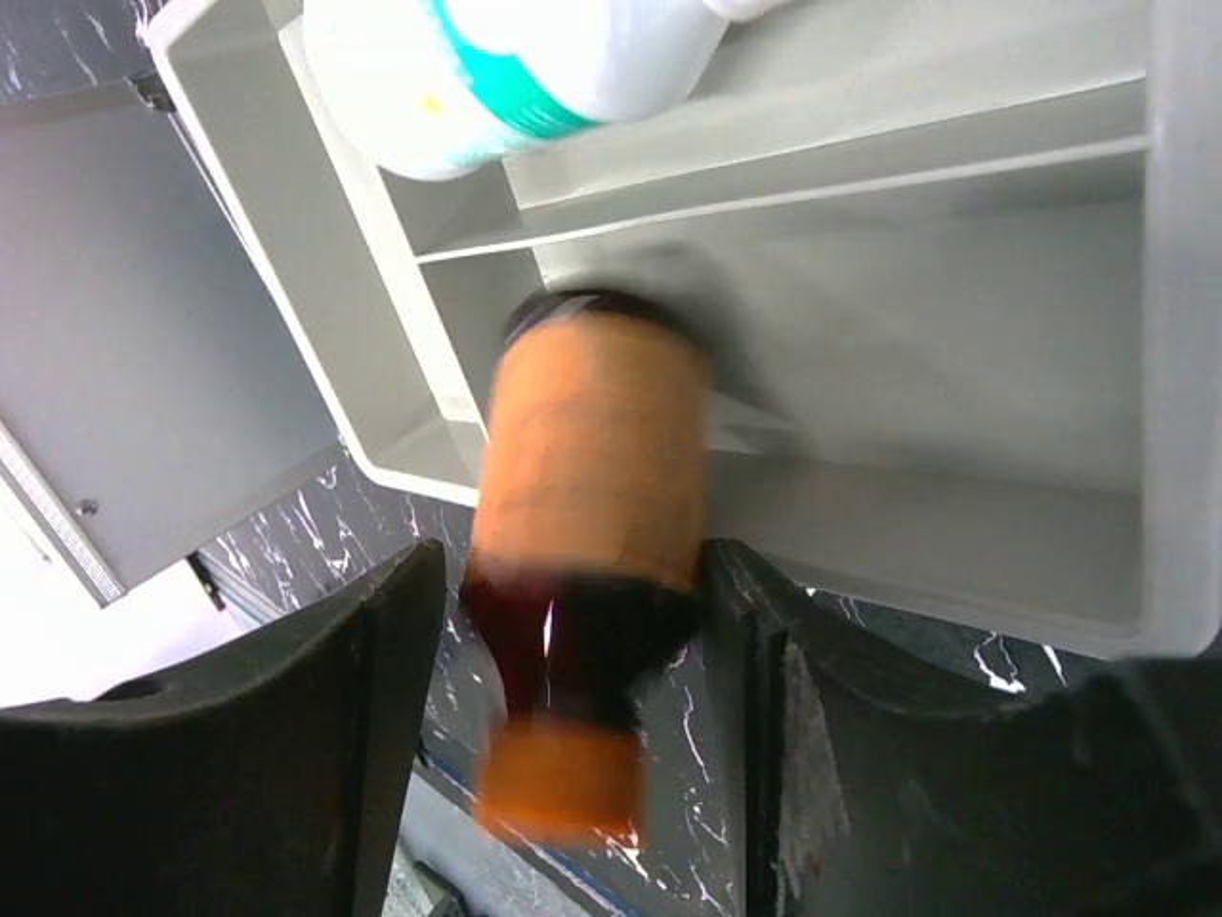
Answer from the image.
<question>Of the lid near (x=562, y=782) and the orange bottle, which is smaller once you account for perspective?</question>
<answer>lid</answer>
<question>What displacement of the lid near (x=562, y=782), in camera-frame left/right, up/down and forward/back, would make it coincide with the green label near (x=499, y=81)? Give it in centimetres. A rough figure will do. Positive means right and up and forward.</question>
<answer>-1, 11, 0</answer>
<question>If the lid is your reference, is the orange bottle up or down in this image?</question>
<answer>up</answer>
